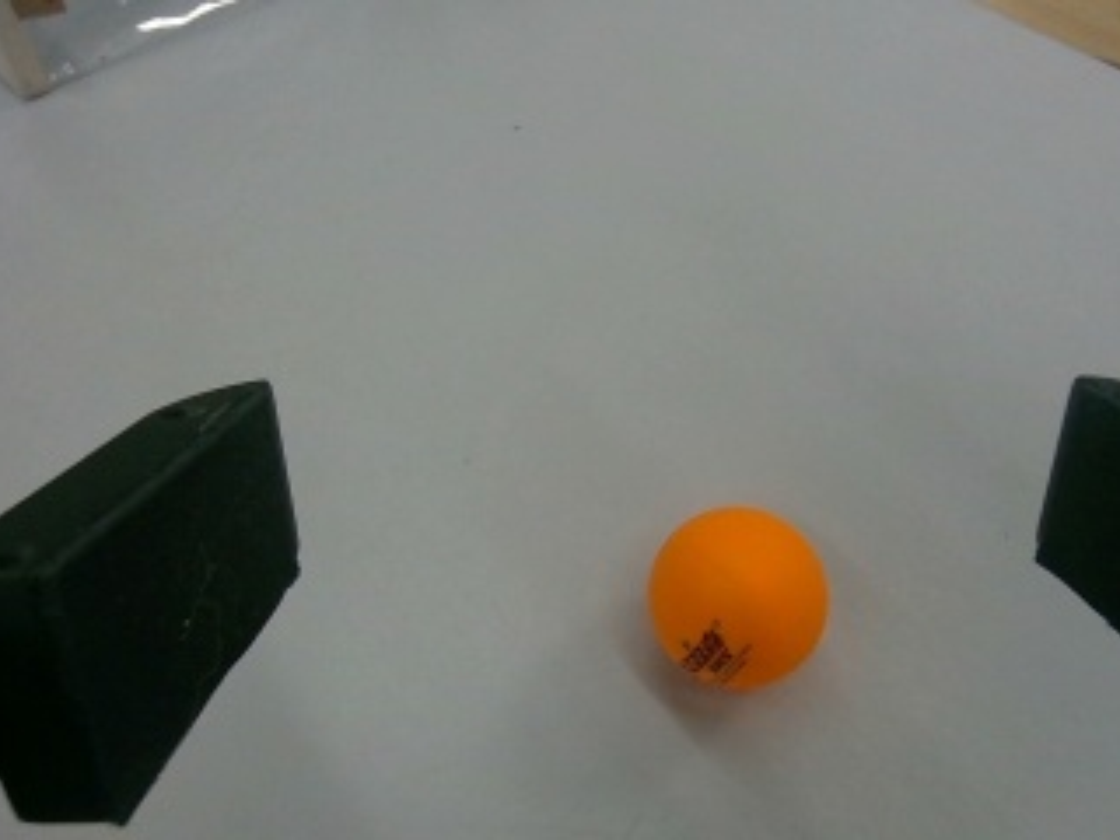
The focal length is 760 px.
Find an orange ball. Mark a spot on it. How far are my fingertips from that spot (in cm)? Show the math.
Where the fingertips would meet: at (671, 463), depth ~ 11.2 cm
Orange ball: at (740, 589), depth ~ 15.5 cm
Forward = object depth - fingertip depth = 15.5 - 11.2 = 4.3 cm
Right of the fingertips ~ 1.7 cm
Down from the fingertips ~ 2.8 cm
Straight-line distance = sqrt(forward**2 + right**2 + down**2) = sqrt(4.3**2 + 1.7**2 + 2.8**2) = 5.4 cm
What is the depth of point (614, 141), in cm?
28.8
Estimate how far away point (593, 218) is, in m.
0.266
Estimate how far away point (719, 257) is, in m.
0.255
